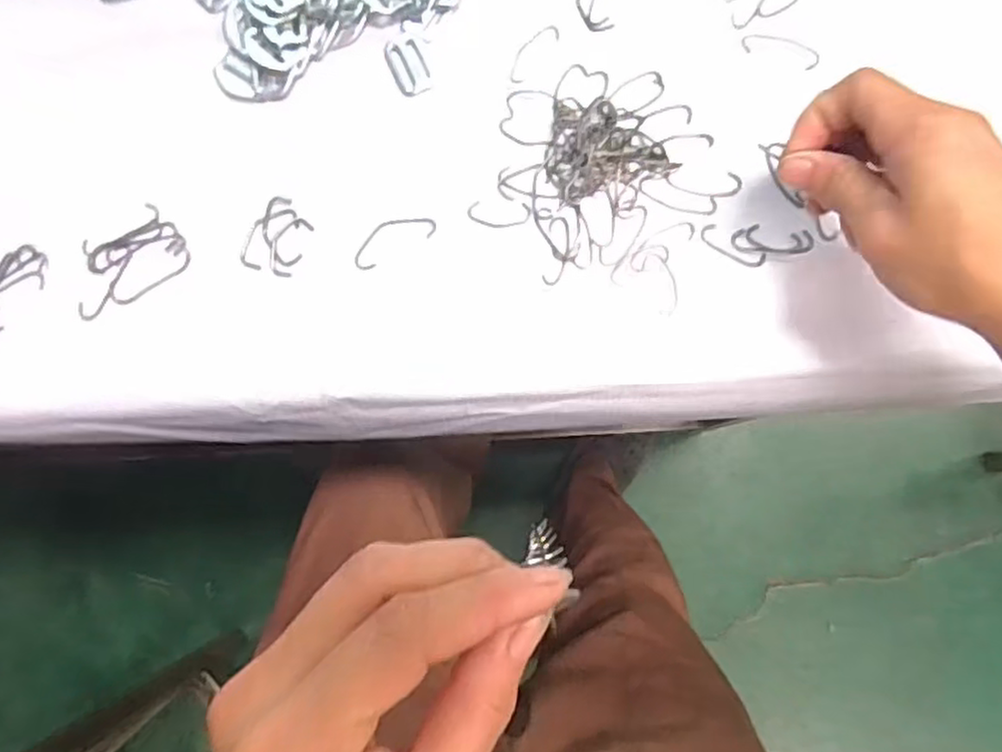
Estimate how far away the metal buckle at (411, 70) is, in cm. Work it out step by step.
Opposite edges: (398, 37), (419, 94)
True size ~ 3.2 cm
Size in the image = sqrt((419 - 398)**2 + (94 - 37)**2) = 61 px
Focal length ~ 690 px
Distance from the camera = focal length * true size / size in the image = 690 * 3.2 / 61 = 36.2 cm
